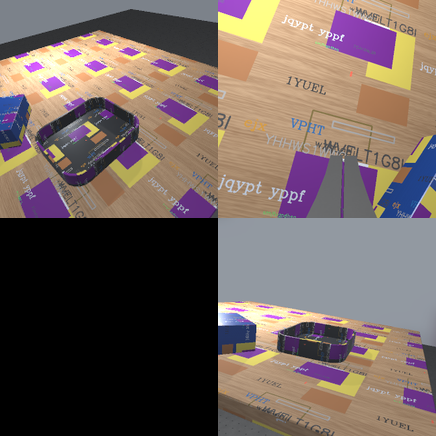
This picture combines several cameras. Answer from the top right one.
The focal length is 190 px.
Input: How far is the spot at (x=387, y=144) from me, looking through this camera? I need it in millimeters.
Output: Roughly 257 mm
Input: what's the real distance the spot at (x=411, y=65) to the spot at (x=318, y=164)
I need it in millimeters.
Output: Roughly 218 mm
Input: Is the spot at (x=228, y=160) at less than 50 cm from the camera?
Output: Yes
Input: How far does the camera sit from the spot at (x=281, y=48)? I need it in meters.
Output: Roughly 0.271 m
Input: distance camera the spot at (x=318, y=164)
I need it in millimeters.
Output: Roughly 235 mm
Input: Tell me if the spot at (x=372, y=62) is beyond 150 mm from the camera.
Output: Yes
